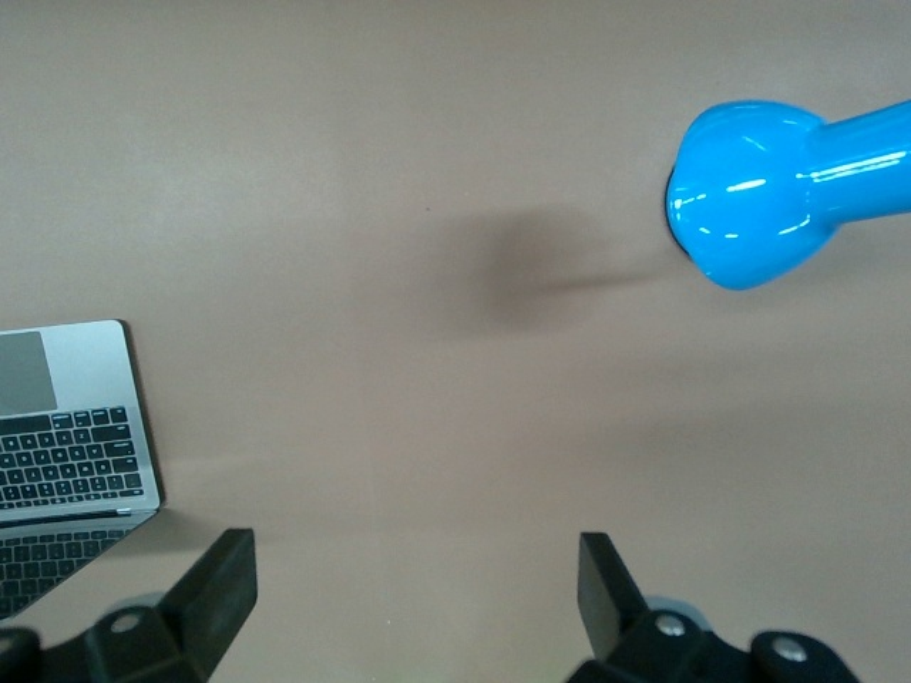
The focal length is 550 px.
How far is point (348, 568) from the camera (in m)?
0.621
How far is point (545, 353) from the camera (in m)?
0.584
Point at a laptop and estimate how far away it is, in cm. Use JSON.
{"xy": [80, 483], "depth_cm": 59.1}
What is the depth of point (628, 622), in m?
0.112
